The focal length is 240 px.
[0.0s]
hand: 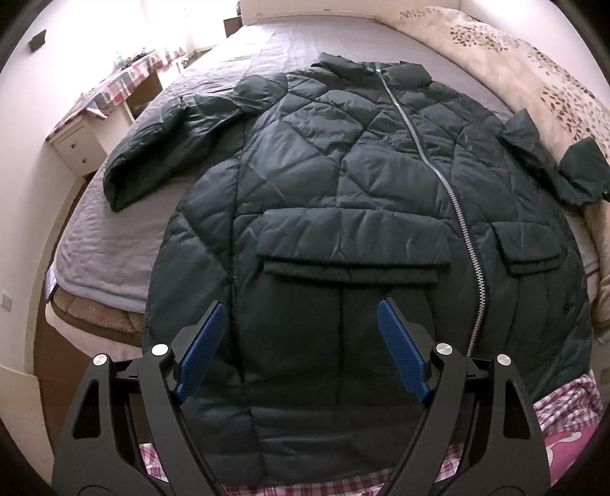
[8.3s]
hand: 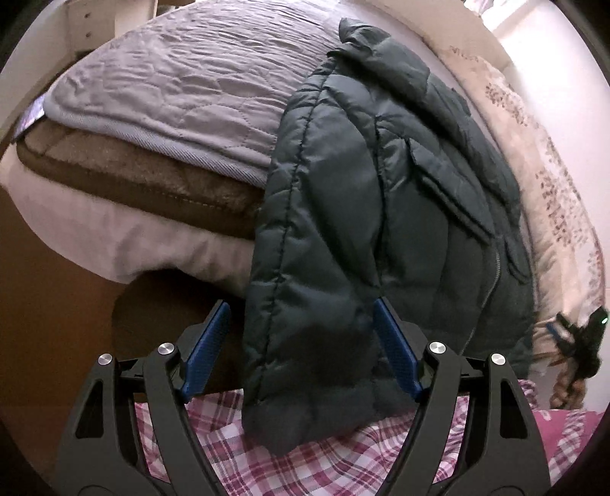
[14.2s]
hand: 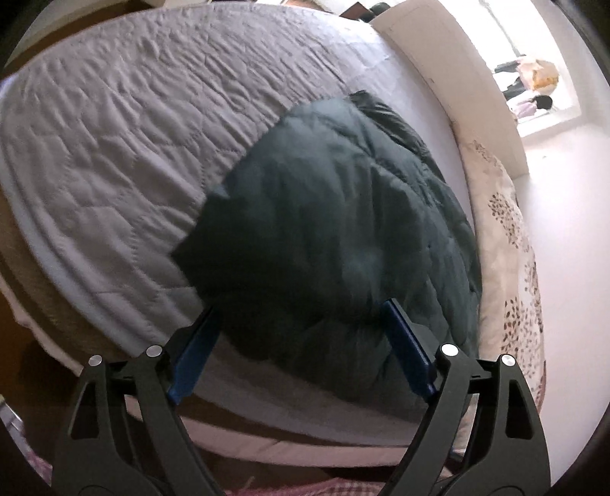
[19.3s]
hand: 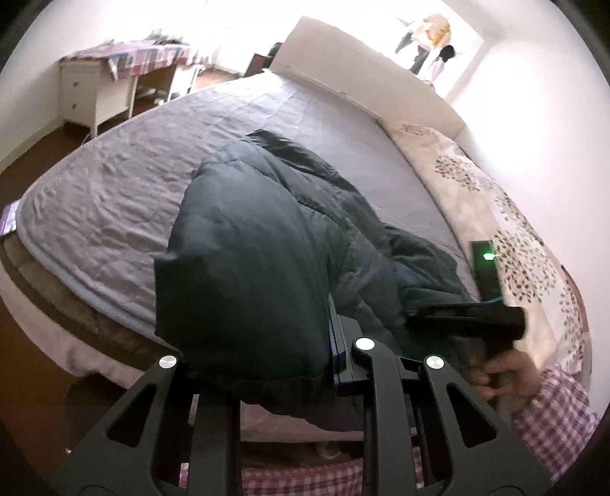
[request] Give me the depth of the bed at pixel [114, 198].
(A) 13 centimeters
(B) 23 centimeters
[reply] (B)
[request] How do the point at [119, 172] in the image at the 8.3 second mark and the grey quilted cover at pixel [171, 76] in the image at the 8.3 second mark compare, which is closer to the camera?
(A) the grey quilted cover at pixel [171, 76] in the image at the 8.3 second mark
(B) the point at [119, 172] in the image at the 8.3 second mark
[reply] (B)
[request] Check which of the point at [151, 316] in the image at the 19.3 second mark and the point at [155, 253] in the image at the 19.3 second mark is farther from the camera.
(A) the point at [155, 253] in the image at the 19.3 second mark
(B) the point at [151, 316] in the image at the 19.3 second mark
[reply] (A)
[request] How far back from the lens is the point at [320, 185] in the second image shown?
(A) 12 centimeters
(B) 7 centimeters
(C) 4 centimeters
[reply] (A)
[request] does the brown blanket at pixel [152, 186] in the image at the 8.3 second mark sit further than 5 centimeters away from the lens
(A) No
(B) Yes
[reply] (B)
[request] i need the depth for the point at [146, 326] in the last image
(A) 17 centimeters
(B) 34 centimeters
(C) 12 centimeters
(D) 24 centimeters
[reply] (A)
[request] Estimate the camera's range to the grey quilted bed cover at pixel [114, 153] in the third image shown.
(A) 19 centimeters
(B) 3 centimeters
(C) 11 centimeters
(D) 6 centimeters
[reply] (C)
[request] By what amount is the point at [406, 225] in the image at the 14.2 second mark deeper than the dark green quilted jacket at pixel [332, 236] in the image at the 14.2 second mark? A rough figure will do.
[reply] 2 centimeters
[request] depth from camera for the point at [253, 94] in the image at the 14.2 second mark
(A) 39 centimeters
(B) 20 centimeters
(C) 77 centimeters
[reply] (B)
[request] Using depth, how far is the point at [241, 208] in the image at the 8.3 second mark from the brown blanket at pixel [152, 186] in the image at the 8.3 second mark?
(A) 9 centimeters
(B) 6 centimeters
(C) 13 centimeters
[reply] (B)
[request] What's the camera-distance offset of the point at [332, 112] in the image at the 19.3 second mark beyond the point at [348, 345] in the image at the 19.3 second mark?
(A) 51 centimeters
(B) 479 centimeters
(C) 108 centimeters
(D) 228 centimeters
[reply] (C)
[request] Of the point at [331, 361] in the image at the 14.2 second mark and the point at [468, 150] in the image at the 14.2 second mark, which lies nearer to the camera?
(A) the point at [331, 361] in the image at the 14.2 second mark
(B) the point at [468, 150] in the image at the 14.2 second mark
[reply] (A)
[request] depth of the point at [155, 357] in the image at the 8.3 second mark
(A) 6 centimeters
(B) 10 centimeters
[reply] (A)
